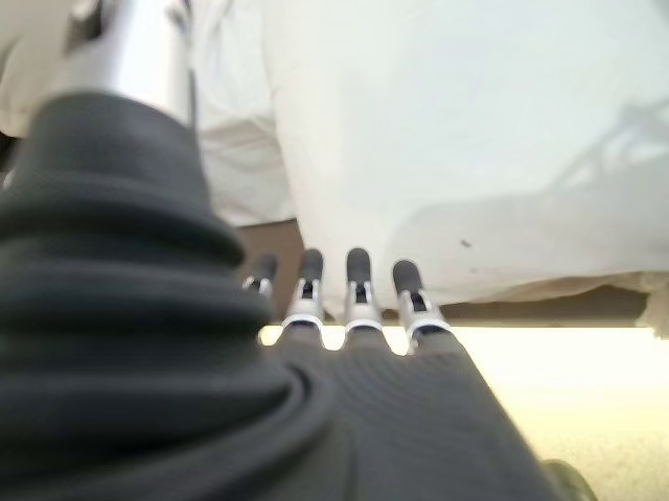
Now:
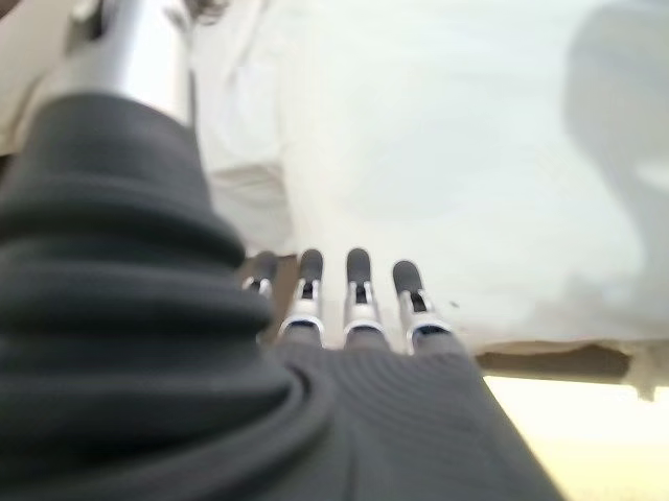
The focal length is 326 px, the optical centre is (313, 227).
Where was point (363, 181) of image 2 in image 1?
[363, 124]
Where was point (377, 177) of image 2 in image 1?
[379, 119]
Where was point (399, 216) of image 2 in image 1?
[404, 159]
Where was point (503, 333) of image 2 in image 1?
[516, 275]
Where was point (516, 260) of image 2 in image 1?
[532, 195]
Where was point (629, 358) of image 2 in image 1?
[646, 296]
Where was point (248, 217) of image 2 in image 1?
[240, 181]
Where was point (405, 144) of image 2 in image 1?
[408, 79]
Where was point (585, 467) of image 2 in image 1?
[593, 414]
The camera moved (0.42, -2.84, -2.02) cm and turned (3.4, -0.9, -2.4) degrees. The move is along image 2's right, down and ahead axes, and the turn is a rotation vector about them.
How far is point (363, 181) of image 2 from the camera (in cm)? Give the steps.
Match in image 1: (363, 124)
Lens distortion: small
Without the rotation = (363, 124) rotated by (-3.4, 0.9, 2.4) degrees = (371, 147)
Shift in y = 147 - 181 = -34 px
Pixels from centre = 147 - 227 = -80 px
Depth = (focal length * move down - pixels from centre * move ahead) / shift = (326 * (-2.84) - (-80) * (-2.02)) / (-34) = (-925.84 - 161.6) / (-34) = -1087.44 / (-34) = 32.0 cm
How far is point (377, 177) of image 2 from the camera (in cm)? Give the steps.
Match in image 1: (379, 119)
Lens distortion: small
Without the rotation = (379, 119) rotated by (-3.4, 0.9, 2.4) degrees = (387, 143)
Shift in y = 143 - 177 = -34 px
Pixels from centre = 143 - 227 = -84 px
Depth = (focal length * move down - pixels from centre * move ahead) / shift = (326 * (-2.84) - (-84) * (-2.02)) / (-34) = (-925.84 - 169.68) / (-34) = -1095.52 / (-34) = 32.2 cm
